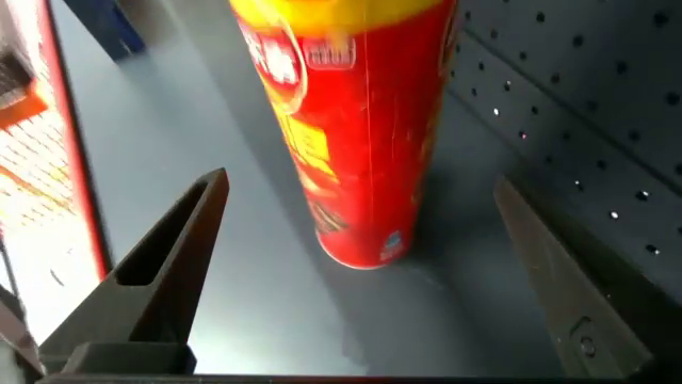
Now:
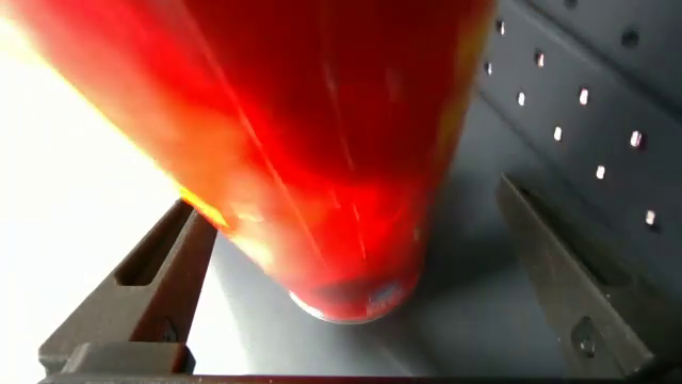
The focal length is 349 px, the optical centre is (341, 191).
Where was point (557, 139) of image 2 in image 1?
[523, 137]
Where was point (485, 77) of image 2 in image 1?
[472, 99]
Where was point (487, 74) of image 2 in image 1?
[474, 96]
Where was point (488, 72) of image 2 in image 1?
[475, 95]
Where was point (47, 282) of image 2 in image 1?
hidden
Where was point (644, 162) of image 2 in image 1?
[572, 150]
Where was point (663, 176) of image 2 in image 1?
[582, 158]
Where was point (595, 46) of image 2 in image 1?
[539, 82]
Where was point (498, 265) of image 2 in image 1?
[489, 222]
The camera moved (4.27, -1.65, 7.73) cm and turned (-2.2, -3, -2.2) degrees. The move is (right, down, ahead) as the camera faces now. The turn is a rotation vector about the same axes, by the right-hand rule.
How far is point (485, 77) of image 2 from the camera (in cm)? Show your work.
In image 1: (472, 99)
Lens distortion: small
With the camera's turn undone = (472, 99) rotated by (2.2, 3, 2.2) degrees = (499, 88)
Parallax in x = 499 - 485 = 14 px
Pixels from centre = 499 - 341 = 158 px
Depth = (focal length * move right - pixels from centre * move ahead) / parallax = (349 * 4.27 - 158 * 7.73) / 14 = (1490.23 - 1221.34) / 14 = 268.89 / 14 = 19.2 cm
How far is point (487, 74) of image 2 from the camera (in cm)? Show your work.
In image 1: (474, 96)
Lens distortion: small
With the camera's turn undone = (474, 96) rotated by (2.2, 3, 2.2) degrees = (501, 85)
Parallax in x = 501 - 487 = 14 px
Pixels from centre = 501 - 341 = 160 px
Depth = (focal length * move right - pixels from centre * move ahead) / parallax = (349 * 4.27 - 160 * 7.73) / 14 = (1490.23 - 1236.8) / 14 = 253.43 / 14 = 18.1 cm
